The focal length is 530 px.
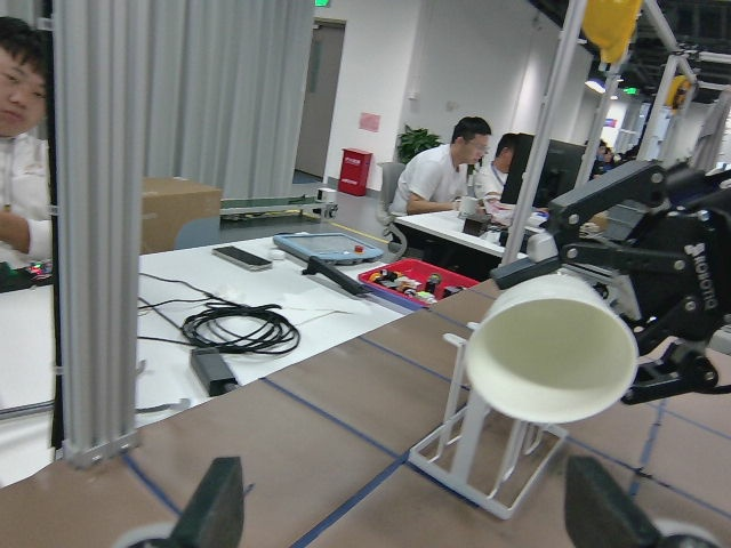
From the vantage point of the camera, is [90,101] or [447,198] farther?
[447,198]

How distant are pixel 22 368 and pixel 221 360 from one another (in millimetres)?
290

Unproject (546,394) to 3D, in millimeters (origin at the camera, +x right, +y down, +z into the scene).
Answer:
(104, 69, 309)

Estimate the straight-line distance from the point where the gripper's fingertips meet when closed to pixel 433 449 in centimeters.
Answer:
54.9

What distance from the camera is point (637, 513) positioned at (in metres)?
0.11

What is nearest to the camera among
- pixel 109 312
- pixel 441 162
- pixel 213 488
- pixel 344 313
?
pixel 213 488

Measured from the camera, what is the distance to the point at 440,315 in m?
1.13

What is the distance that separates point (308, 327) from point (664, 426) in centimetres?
67.9

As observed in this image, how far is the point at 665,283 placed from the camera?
1.046ft

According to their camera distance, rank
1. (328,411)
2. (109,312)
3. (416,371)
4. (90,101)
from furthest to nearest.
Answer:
(416,371), (328,411), (109,312), (90,101)

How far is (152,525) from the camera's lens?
490mm

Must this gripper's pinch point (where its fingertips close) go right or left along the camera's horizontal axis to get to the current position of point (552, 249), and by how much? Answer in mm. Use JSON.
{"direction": "right", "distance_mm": 98}

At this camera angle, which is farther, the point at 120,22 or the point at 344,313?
the point at 344,313

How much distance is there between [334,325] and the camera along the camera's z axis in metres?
1.16

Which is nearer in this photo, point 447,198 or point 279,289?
point 279,289

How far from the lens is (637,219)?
32.2 centimetres

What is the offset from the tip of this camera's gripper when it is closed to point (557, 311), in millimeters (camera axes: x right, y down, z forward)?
(95, -38, 140)

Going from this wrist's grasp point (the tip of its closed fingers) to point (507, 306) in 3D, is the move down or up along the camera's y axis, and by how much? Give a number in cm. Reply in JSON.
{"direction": "up", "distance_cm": 4.0}

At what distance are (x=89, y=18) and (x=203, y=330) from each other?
27.31 inches

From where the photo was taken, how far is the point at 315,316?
1188 millimetres

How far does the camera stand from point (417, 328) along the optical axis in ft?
3.42

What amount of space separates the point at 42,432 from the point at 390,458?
447 millimetres

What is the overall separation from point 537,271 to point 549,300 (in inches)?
1.26

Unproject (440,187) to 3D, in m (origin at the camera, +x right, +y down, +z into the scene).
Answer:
(0.412, -0.507, 3.035)

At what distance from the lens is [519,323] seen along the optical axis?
31.0 cm

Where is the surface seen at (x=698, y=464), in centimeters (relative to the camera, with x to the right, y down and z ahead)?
(48.1, 27.4, 76.9)

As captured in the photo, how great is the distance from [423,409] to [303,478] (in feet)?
0.79
